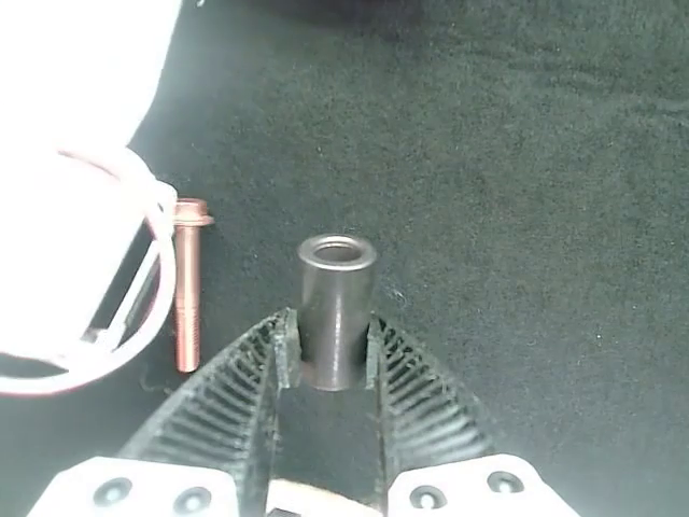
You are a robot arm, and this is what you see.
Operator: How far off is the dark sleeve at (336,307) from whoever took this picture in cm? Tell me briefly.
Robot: Maybe 12.0 centimetres.
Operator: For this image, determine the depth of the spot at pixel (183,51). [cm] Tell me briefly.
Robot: It's 21.4 centimetres away.
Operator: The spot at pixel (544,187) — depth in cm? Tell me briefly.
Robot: 22.0 centimetres from the camera.
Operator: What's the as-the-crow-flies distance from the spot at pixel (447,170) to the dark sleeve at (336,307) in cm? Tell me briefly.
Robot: approx 12.2 centimetres
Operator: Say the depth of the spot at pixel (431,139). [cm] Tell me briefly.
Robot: Around 21.7 centimetres.
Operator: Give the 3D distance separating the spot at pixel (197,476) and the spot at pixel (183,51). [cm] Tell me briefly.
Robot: Approximately 19.0 centimetres.
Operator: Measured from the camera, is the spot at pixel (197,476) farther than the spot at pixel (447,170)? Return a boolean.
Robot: False
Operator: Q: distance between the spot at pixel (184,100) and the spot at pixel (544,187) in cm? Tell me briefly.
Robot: Looks like 16.4 centimetres.
